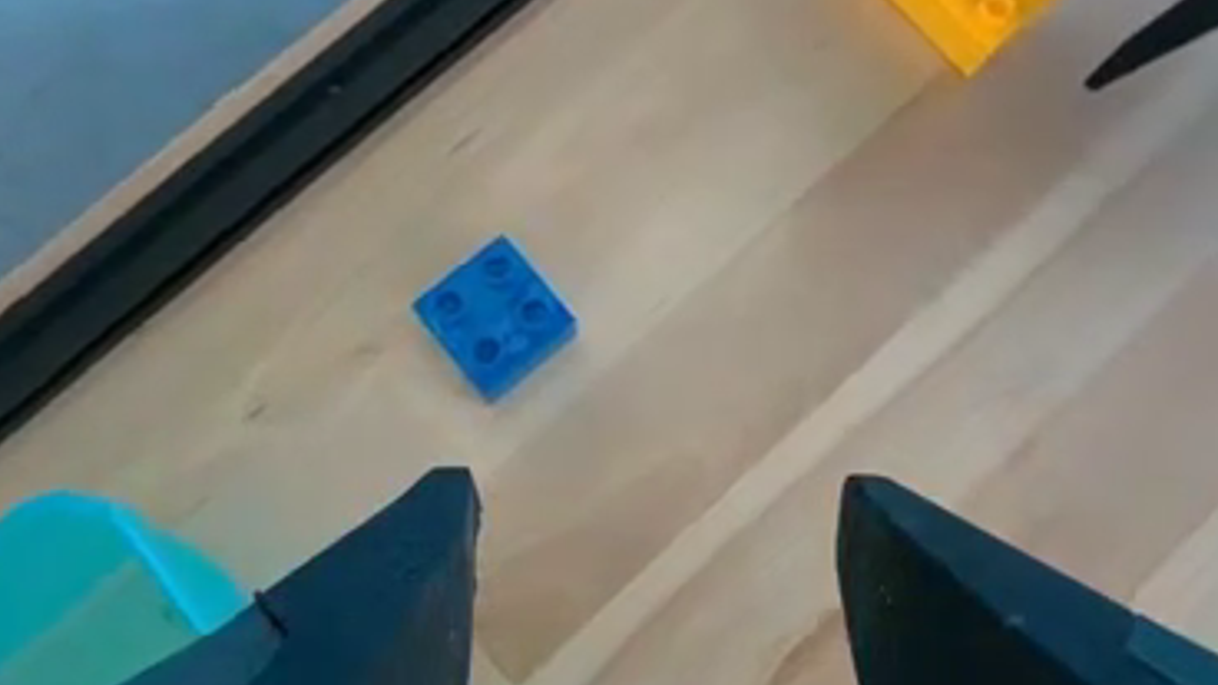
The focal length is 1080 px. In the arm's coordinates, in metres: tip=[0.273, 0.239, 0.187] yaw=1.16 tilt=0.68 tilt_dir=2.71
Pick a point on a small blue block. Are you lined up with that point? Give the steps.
Small blue block: at (498, 316)
Spot straight below the gripper: (594, 645)
Gap right in the picture ~ -0.026 m
Gap up in the picture ~ 0.085 m
Picture right, in the arm's axes = (cos(yaw), sin(yaw)) = (cos(1.16), sin(1.16)) = (0.399, 0.917)
Picture up, in the arm's axes = (-sin(yaw), cos(yaw)) = (-0.917, 0.399)
Move = gap right * picture right + gap up * picture up = -0.026 * (0.399, 0.917) + 0.085 * (-0.917, 0.399) = (-0.088, 0.010) m
Goal = tip + move = (0.273, 0.239) + (-0.088, 0.010) = (0.185, 0.249) m
Length of the move = sqrt((-0.088)**2 + 0.010**2) = 0.089 m
Lined up (within 0.02 m)? 0.089 >= 0.02, so no
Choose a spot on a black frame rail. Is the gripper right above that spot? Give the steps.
Black frame rail: at (150, 292)
Spot straight below the gripper: (594, 645)
Gap right in the picture ~ -0.127 m
Gap up in the picture ~ 0.098 m
Picture right, in the arm's axes = (cos(yaw), sin(yaw)) = (cos(1.16), sin(1.16)) = (0.399, 0.917)
Picture up, in the arm's axes = (-sin(yaw), cos(yaw)) = (-0.917, 0.399)
Move = gap right * picture right + gap up * picture up = -0.127 * (0.399, 0.917) + 0.098 * (-0.917, 0.399) = (-0.141, -0.077) m
Goal = tip + move = (0.273, 0.239) + (-0.141, -0.077) = (0.132, 0.162) m
Length of the move = sqrt((-0.141)**2 + (-0.077)**2) = 0.161 m
Lined up (within 0.02 m)? 0.161 >= 0.02, so no
